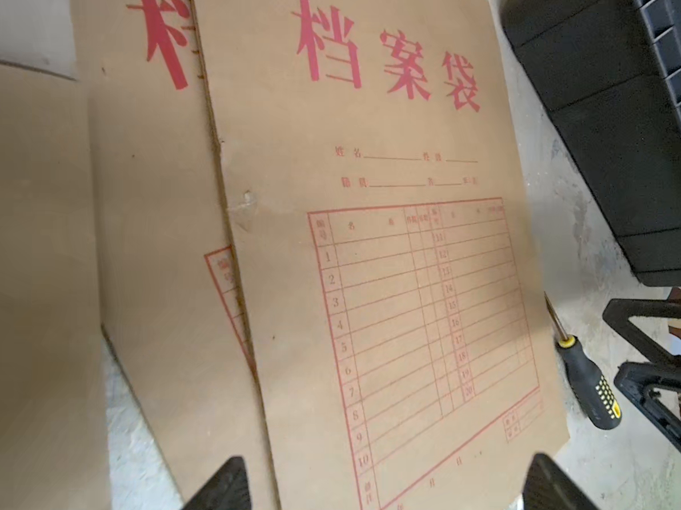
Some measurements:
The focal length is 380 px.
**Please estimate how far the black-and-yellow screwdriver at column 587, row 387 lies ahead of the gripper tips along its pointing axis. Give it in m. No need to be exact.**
0.19 m

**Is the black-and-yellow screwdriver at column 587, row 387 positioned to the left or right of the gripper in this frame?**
Right

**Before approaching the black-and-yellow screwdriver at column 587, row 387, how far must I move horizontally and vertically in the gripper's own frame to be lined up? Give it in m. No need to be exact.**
Right 0.17 m / down 0.15 m

